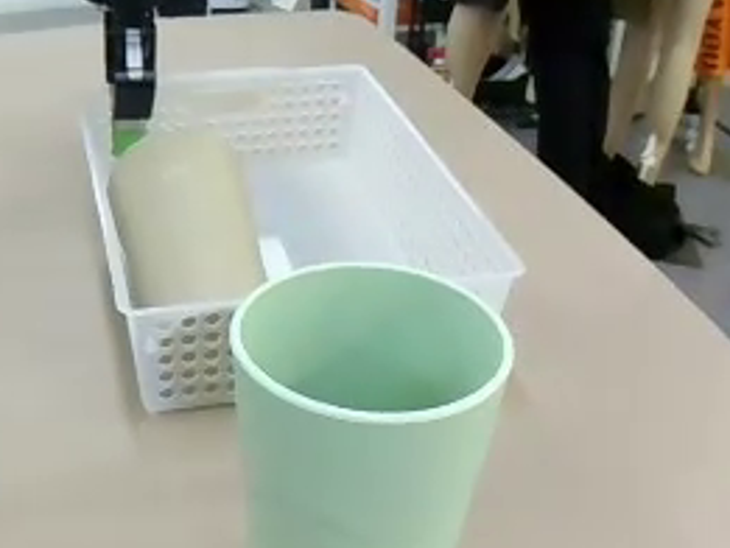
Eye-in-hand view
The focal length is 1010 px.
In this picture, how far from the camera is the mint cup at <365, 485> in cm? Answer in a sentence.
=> Measured from the camera, the mint cup at <365, 485> is 29 centimeters away.
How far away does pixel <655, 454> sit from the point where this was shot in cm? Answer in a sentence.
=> Along the camera's viewing axis, pixel <655, 454> is 53 centimeters out.
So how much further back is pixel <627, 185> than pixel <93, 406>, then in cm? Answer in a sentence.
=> In this image, pixel <627, 185> is behind pixel <93, 406> by roughly 201 centimeters.
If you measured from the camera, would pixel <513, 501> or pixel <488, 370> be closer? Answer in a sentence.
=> From the camera's viewpoint, the closer of pixel <513, 501> and pixel <488, 370> is pixel <488, 370>.
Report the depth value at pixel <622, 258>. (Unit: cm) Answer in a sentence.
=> The camera sees pixel <622, 258> at a depth of 71 centimeters.
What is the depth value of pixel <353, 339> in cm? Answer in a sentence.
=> The range from the camera to pixel <353, 339> is 35 centimeters.
